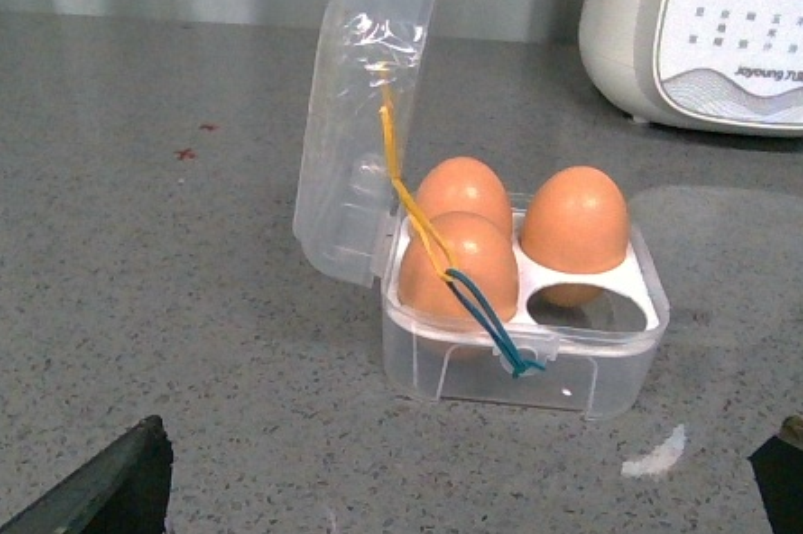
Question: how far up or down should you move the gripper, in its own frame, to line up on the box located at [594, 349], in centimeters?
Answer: The up/down offset of the box located at [594, 349] from the tool axis, in the tool frame, is 6.2 centimeters down.

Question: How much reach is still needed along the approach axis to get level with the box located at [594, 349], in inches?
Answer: About 4.5 inches, forward only.

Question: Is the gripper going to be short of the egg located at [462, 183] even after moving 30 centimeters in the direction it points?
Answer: No.

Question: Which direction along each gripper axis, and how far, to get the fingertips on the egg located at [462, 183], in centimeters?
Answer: Go 1.5 centimeters right, 3.0 centimeters down and 17.6 centimeters forward.

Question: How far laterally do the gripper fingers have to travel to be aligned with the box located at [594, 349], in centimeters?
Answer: Maybe 5.4 centimeters right.

